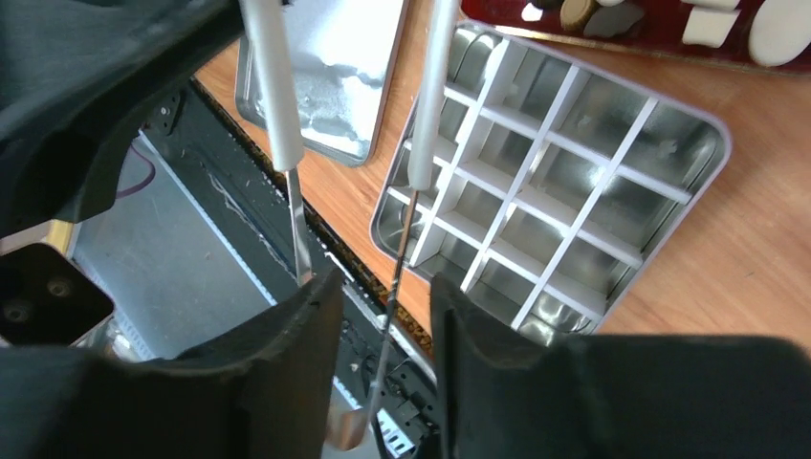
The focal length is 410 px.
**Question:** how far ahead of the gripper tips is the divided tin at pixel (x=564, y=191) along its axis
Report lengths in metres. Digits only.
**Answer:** 0.131

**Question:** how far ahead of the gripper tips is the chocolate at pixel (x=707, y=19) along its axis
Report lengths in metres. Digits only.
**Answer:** 0.141

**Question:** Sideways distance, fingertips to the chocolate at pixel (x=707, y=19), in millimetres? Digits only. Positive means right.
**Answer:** +167

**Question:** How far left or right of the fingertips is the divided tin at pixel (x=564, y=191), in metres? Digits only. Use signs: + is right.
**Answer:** +0.125

